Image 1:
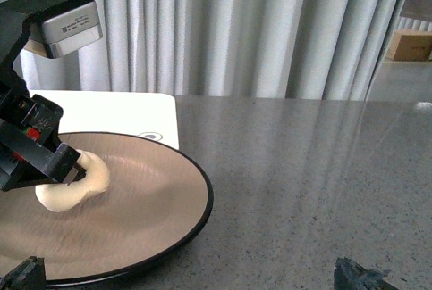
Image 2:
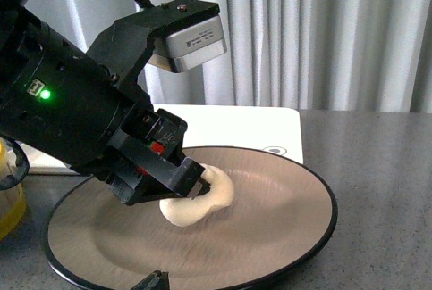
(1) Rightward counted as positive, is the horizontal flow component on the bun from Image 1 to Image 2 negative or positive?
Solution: Positive
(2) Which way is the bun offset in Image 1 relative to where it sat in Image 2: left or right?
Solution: Left
